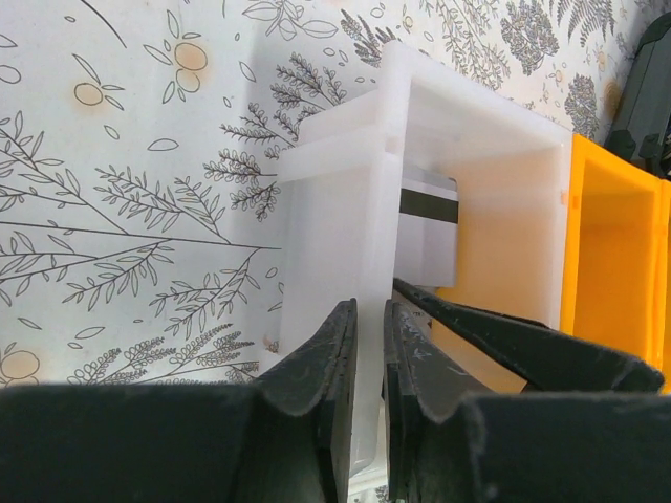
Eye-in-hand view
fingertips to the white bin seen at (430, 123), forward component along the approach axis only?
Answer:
Moving straight along its axis, the tool tip reaches the level of the white bin seen at (430, 123) after 8.8cm.
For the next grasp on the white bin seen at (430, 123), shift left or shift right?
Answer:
The side of the gripper that the white bin seen at (430, 123) is on is the right.
